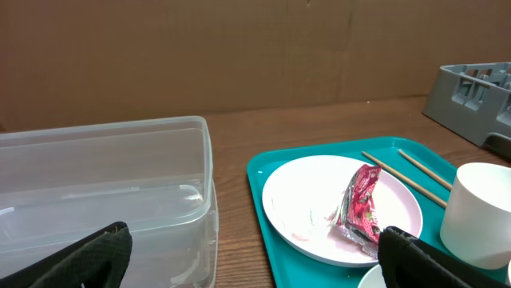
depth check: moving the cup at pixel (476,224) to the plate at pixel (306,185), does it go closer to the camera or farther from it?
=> farther
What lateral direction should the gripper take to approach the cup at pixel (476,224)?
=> right
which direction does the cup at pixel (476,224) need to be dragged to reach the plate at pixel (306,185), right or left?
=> left
